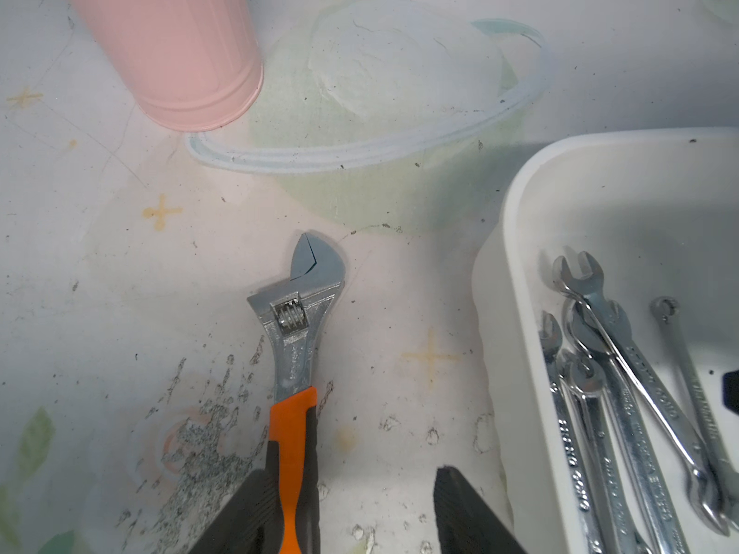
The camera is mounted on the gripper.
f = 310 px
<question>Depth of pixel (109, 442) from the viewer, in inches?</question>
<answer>5.9</answer>
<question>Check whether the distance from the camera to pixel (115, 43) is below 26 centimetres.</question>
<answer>Yes.</answer>
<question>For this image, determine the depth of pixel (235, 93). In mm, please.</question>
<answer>207</answer>
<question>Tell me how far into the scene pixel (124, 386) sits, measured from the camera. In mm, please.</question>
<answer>159</answer>
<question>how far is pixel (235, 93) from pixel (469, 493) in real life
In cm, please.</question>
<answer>23.9</answer>
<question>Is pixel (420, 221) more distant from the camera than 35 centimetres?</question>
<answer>No.</answer>
